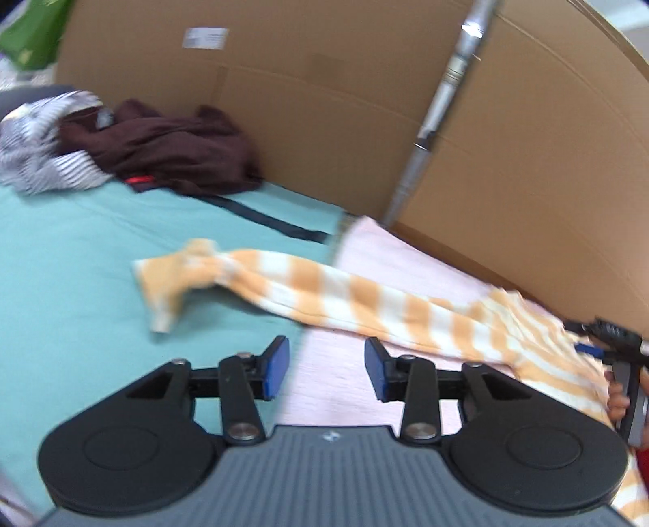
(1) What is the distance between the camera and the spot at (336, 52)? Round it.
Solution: 35 centimetres.
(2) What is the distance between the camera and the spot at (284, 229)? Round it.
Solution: 34 centimetres.
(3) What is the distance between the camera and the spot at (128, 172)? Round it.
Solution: 32 centimetres.
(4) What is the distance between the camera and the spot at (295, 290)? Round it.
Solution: 24 centimetres.
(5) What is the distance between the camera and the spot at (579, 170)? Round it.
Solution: 32 centimetres.
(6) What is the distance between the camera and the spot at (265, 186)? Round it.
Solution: 45 centimetres.
